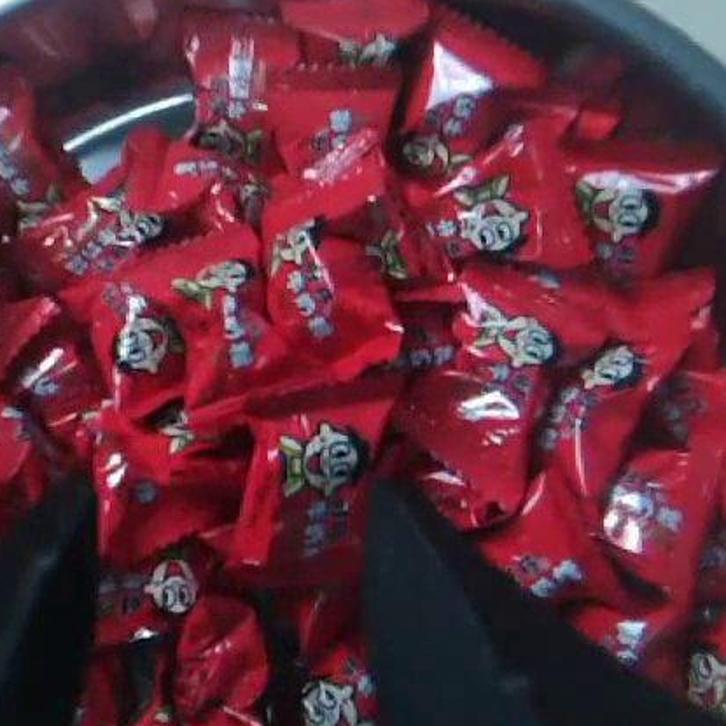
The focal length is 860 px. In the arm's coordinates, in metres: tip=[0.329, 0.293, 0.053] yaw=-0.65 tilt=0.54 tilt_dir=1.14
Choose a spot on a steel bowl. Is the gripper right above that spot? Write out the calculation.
Steel bowl: at (86, 20)
Spot straight below the gripper: (254, 521)
Gap right in the image ~ -0.039 m
Gap up in the image ~ 0.105 m
Image right, in the arm's axes = (cos(yaw), sin(yaw)) = (cos(-0.65), sin(-0.65)) = (0.796, -0.605)
Image up, in the arm's axes = (-sin(yaw), cos(yaw)) = (0.605, 0.796)
Move = gap right * image right + gap up * image up = -0.039 * (0.796, -0.605) + 0.105 * (0.605, 0.796) = (0.032, 0.107) m
New position = tip + move = (0.329, 0.293) + (0.032, 0.107) = (0.361, 0.400) m
Length of the move = sqrt(0.032**2 + 0.107**2) = 0.112 m
Lined up (within 0.02 m)? 0.112 >= 0.02, so no
